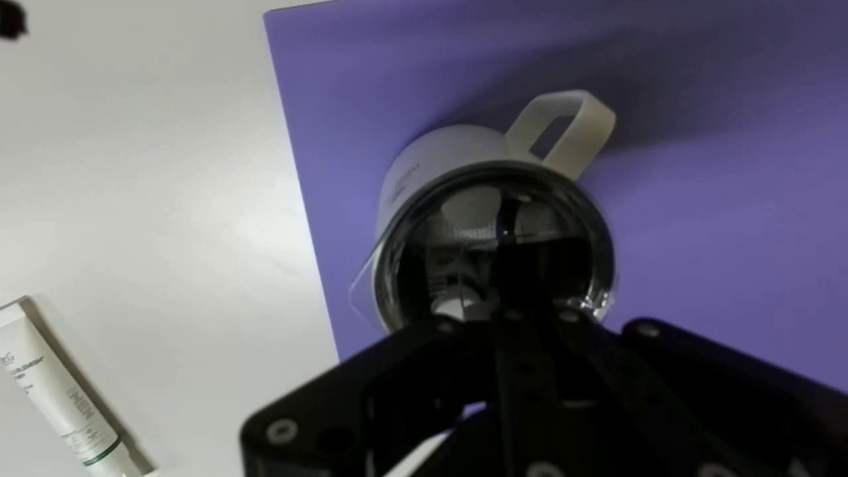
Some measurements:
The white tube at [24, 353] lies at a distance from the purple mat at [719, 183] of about 40.3 cm.
